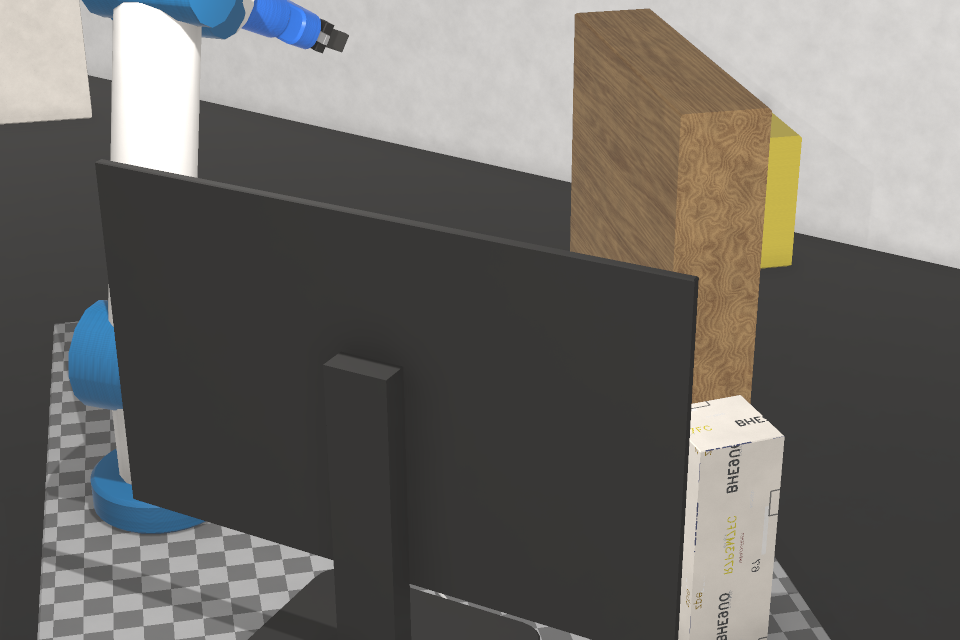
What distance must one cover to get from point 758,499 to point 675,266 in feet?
5.193

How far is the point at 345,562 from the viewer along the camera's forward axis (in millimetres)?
1286

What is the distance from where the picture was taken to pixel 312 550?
133.7 cm

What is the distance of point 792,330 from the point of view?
133.64 inches

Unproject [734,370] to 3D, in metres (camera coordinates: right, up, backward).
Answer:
(0.466, -0.093, -2.977)

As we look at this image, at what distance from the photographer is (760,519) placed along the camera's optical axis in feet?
4.292

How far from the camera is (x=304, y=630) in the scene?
1.367 metres

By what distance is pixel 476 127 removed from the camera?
4.296 meters

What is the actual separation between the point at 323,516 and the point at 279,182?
295.9cm

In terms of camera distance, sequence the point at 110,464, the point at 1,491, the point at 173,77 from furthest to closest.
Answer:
the point at 1,491 → the point at 110,464 → the point at 173,77

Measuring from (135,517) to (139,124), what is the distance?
0.366 m

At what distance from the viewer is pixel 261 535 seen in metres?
1.359

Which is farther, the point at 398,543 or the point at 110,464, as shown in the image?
the point at 110,464

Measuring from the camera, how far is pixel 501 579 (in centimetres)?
125.1

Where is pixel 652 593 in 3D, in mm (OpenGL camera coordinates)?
(126, -200, -1187)

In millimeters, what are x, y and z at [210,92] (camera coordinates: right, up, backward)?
(-796, 672, -4799)

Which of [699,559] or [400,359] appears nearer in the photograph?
[400,359]

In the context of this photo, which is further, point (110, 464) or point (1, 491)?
point (1, 491)

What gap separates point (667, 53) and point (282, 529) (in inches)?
75.85

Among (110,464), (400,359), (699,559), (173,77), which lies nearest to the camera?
(400,359)

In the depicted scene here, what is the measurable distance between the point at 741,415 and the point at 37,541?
169.6 cm

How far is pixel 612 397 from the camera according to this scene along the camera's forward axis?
3.728 feet

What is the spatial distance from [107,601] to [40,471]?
5.052ft
